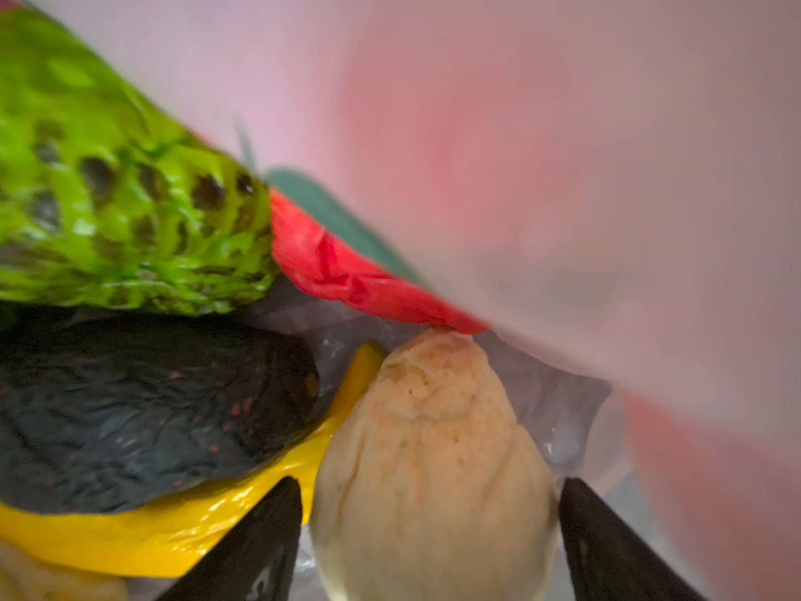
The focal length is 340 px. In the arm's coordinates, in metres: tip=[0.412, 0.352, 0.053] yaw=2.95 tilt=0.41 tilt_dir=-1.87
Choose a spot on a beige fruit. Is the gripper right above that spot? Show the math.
Beige fruit: at (430, 416)
Going straight down, the gripper lands at: (439, 493)
Offset right in the picture ≈ -0.003 m
Offset up in the picture ≈ 0.025 m
Picture right, in the arm's axes = (cos(yaw), sin(yaw)) = (cos(2.95), sin(2.95)) = (-0.982, 0.190)
Picture up, in the arm's axes = (-sin(yaw), cos(yaw)) = (-0.190, -0.982)
Move = offset right × picture right + offset up × picture up = -0.003 × (-0.982, 0.190) + 0.025 × (-0.190, -0.982) = (-0.002, -0.025) m
New position = tip + move = (0.412, 0.352) + (-0.002, -0.025) = (0.410, 0.327) m
Distance to move = √((-0.002)² + (-0.025)²) = 0.025 m
Lined up (within 0.02 m)? 0.025 ≥ 0.02, so no
